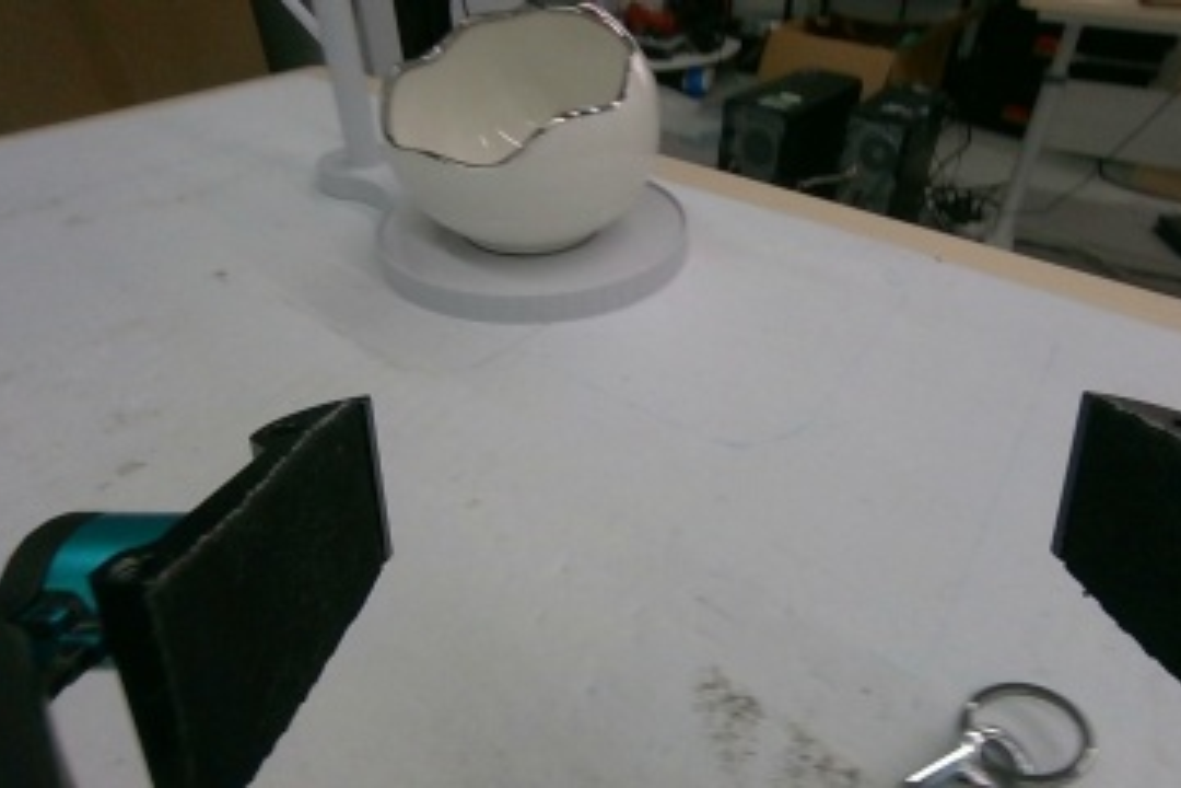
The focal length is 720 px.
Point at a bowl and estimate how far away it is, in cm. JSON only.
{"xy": [519, 113], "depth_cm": 39.2}
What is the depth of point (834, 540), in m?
0.235
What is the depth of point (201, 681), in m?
0.058
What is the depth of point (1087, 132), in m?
1.571
